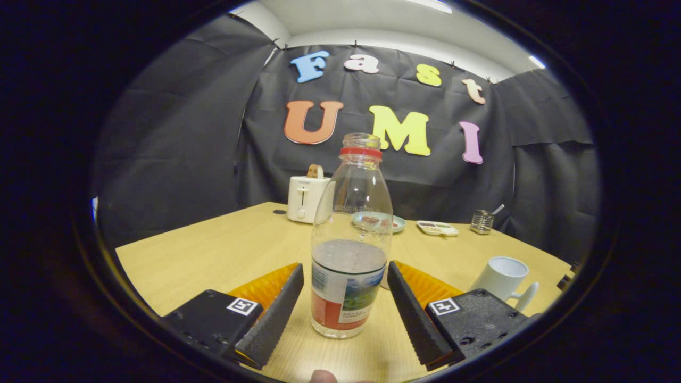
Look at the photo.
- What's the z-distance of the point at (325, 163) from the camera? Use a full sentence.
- The distance from the camera to the point at (325, 163) comes out to 82.8cm.
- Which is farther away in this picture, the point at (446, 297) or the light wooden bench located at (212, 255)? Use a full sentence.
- Between the point at (446, 297) and the light wooden bench located at (212, 255), the one lying at greater depth is the light wooden bench located at (212, 255).
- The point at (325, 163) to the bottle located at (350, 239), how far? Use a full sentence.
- The distance separating the point at (325, 163) and the bottle located at (350, 239) is roughly 75.6cm.
